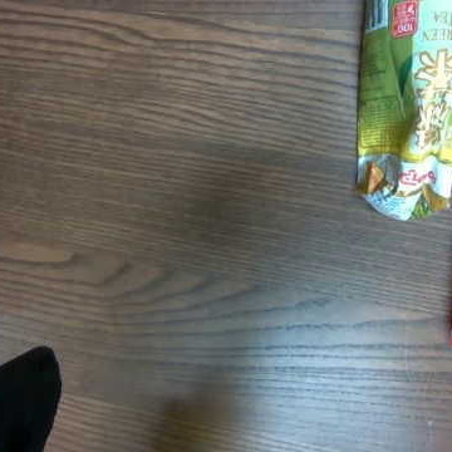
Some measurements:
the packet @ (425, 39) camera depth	0.187 metres.
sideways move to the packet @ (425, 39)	Right: 0.073 metres.
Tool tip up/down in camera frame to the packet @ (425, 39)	Up.
